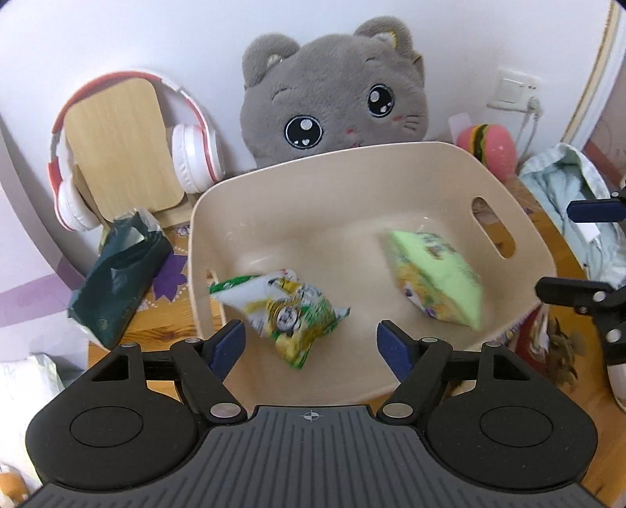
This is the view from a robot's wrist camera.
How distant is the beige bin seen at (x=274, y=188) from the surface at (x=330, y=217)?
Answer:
~8.7 centimetres
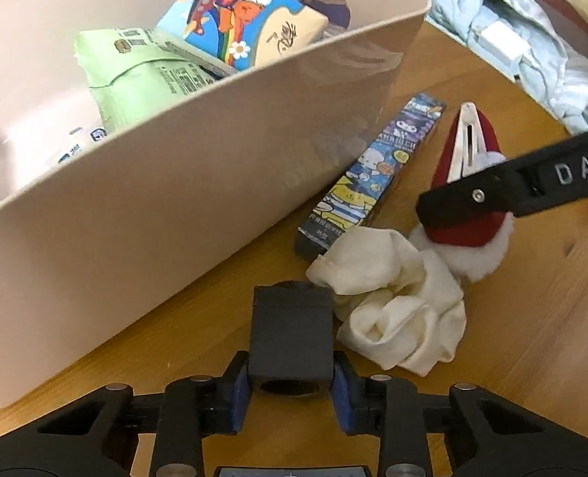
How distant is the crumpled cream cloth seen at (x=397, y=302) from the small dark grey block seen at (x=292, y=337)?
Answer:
~5.2 centimetres
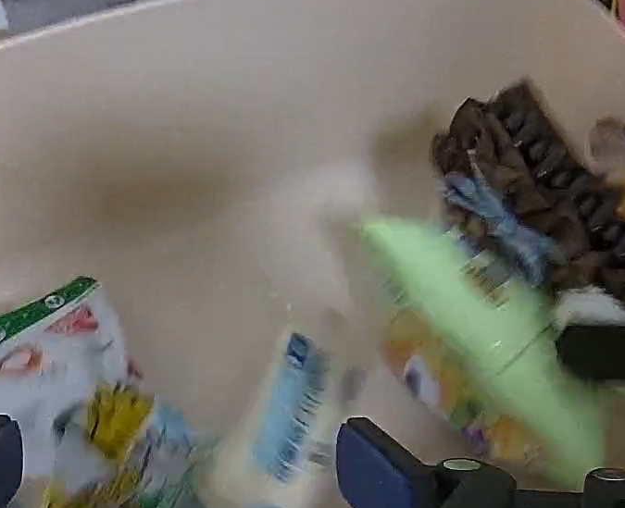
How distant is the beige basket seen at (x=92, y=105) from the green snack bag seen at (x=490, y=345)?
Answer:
~16.1 centimetres
